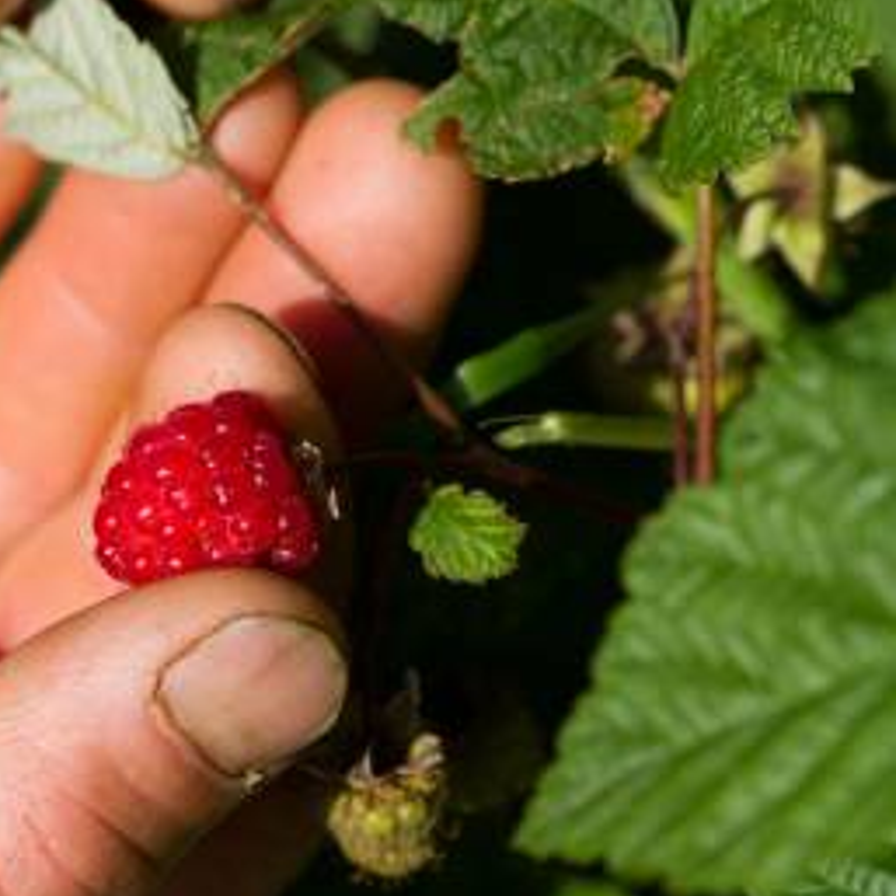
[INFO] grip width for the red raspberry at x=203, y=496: 0.019 meters
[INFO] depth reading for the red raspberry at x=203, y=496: 0.301 meters
